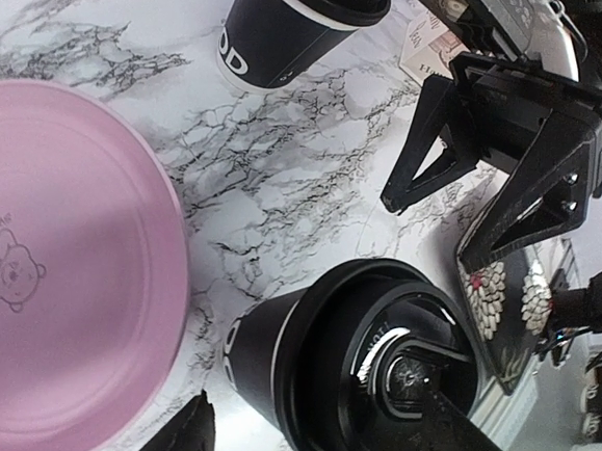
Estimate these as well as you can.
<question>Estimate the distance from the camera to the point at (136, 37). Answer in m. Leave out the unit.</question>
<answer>0.209</answer>
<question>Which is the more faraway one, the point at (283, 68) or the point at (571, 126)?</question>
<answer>point at (283, 68)</answer>
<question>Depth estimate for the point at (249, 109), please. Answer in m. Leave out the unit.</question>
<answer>0.244</answer>
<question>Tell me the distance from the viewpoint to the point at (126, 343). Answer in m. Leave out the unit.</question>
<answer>0.165</answer>
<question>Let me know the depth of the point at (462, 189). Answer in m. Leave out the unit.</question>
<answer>0.365</answer>
